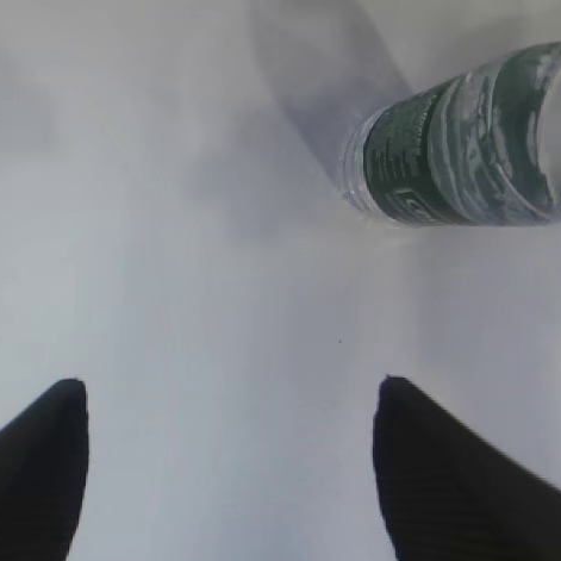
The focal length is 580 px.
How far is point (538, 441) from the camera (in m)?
0.313
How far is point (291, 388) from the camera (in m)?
0.285
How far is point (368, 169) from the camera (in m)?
0.252
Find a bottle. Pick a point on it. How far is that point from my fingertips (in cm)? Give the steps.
Where the fingertips would meet: at (232, 420), depth ~ 12.0 cm
Bottle: at (498, 148), depth ~ 17.9 cm
Forward = object depth - fingertip depth = 17.9 - 12.0 = 5.9 cm
Right of the fingertips ~ 8.2 cm
Down from the fingertips ~ -6.7 cm
Straight-line distance = sqrt(forward**2 + right**2 + down**2) = sqrt(5.9**2 + 8.2**2 + (-6.7)**2) = 12.1 cm
